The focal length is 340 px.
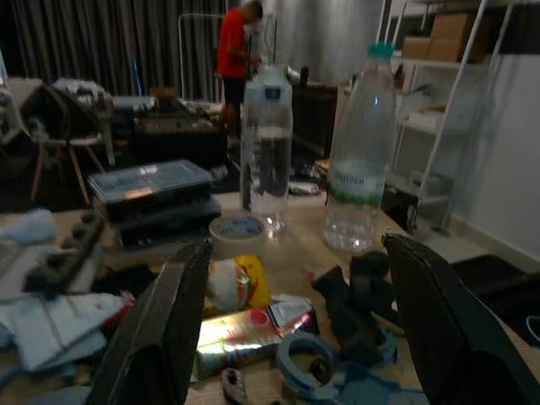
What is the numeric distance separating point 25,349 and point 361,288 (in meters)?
0.283

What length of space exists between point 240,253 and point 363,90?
0.260 metres

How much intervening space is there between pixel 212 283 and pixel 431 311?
0.282 meters

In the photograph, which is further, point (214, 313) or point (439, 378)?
point (214, 313)

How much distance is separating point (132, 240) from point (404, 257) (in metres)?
0.457

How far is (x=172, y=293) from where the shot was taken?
3.02 inches

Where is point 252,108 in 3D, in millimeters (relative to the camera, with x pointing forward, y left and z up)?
(475, 24, 125)

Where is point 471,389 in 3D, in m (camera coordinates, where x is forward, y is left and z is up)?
(0.069, -0.041, -0.039)

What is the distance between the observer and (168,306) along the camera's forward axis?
0.239ft

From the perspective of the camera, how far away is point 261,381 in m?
0.285

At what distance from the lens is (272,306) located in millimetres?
338

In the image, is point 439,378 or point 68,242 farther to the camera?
point 68,242

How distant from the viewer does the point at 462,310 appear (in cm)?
7.1

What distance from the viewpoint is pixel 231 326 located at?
30.8cm

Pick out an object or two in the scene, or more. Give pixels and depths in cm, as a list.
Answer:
- yellow-and-white crumpled packet (233, 283): 34.2 cm
- shiny foil wrapper (253, 330): 30.8 cm

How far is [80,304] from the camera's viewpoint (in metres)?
0.313

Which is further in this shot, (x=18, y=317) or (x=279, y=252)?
(x=279, y=252)

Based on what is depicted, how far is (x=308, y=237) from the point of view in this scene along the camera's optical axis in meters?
0.539
